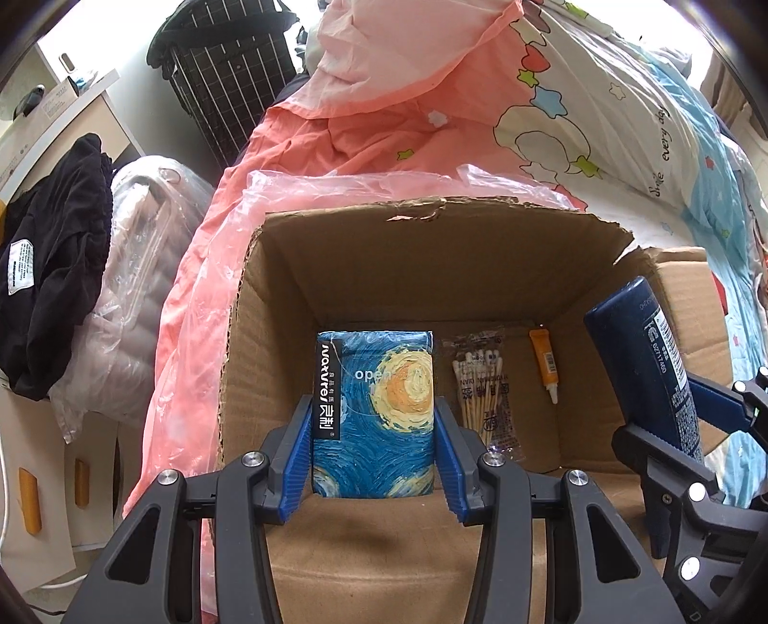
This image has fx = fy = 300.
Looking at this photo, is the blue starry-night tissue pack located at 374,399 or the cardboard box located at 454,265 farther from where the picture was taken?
the cardboard box
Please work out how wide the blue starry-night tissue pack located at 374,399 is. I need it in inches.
roughly 1.7 inches
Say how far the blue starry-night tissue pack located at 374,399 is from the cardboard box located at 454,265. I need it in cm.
roughly 11.6 centimetres
